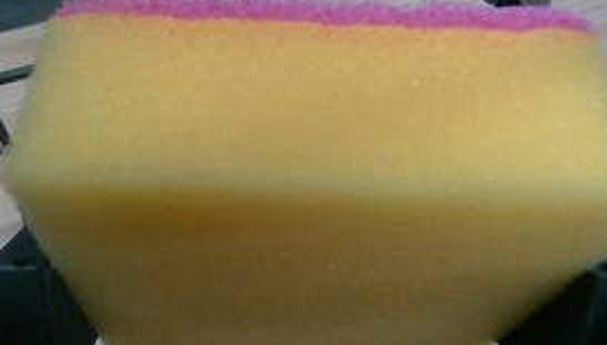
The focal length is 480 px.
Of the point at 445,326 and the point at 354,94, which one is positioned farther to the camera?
the point at 445,326

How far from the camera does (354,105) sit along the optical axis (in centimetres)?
4.7

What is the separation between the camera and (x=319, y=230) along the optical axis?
4.9cm

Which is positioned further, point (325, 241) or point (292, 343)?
point (292, 343)

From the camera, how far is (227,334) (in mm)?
71

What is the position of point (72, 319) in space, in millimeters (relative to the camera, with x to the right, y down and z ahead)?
(-35, 22, 68)

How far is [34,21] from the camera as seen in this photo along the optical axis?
4.177 ft

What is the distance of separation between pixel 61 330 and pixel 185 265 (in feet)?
0.090

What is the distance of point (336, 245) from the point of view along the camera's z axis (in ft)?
0.171

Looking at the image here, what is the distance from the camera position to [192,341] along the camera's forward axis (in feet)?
0.240

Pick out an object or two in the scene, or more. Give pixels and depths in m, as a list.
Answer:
- sponge [336,214]: 0.047 m

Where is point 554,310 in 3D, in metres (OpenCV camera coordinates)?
(0.036, 0.020, 0.076)

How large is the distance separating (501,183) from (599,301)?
36 millimetres

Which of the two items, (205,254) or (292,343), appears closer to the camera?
(205,254)

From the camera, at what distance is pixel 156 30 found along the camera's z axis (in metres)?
0.048

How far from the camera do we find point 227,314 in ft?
0.215

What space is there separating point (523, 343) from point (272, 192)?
60mm
